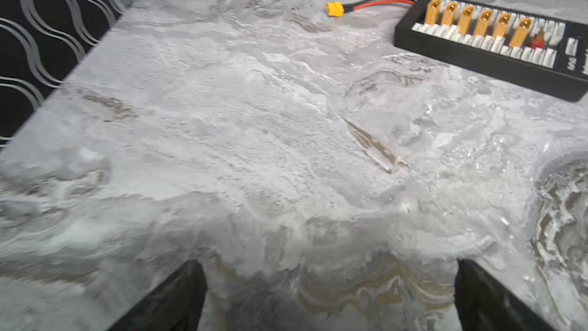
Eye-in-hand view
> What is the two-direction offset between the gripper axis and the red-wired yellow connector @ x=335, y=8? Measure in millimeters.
3 mm right, then 65 mm up.
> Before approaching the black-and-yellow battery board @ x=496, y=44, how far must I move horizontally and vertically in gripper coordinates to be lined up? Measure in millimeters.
129 mm right, then 48 mm up.
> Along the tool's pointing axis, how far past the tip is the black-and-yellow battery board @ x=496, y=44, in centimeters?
Roughly 15.3 cm.
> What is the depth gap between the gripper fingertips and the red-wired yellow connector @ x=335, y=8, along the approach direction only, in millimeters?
Roughly 244 mm.
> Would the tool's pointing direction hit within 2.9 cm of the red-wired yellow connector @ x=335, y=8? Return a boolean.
False
